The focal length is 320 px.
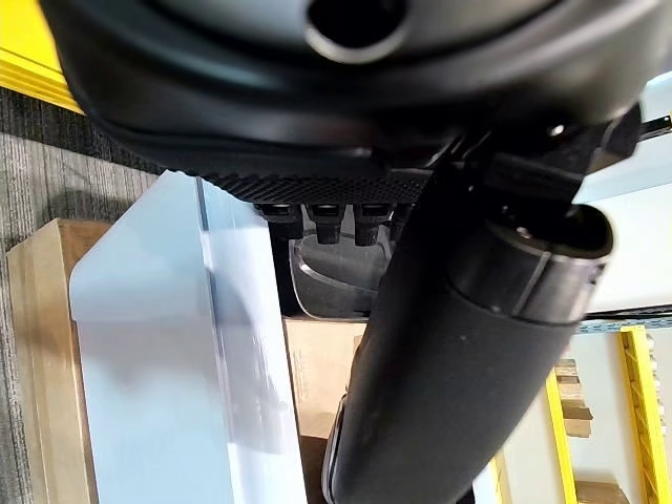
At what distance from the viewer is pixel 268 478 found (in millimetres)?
161

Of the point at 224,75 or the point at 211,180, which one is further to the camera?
the point at 211,180

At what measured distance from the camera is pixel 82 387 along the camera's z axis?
35.2 centimetres

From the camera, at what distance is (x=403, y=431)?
70 mm

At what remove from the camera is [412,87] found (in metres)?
0.05

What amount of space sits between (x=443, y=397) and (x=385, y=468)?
0.03 meters

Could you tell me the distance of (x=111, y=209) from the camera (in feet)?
1.80

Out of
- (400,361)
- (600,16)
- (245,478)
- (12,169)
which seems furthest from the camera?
(12,169)

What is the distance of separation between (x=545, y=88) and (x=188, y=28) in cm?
5.2

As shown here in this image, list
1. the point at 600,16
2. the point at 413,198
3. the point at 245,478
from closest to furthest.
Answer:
the point at 600,16, the point at 413,198, the point at 245,478

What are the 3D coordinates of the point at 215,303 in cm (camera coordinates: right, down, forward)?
(-7.4, 2.1, 17.4)

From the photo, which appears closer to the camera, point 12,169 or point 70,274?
point 70,274

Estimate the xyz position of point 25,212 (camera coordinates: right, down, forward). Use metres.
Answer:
(-0.471, -0.077, 0.457)

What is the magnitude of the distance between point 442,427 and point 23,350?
1.948 feet

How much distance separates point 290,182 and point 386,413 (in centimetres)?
6.0

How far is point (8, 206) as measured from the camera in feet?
1.45

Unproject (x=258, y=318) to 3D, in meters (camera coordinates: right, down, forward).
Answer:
(-0.048, 0.028, 0.165)

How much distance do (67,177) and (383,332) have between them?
0.65 m

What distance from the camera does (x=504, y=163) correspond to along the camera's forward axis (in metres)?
0.05

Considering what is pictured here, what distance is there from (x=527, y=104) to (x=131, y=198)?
68.4cm

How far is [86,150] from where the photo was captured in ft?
1.75

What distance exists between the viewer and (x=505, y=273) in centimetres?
5.2

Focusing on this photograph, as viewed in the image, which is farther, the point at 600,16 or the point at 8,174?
the point at 8,174
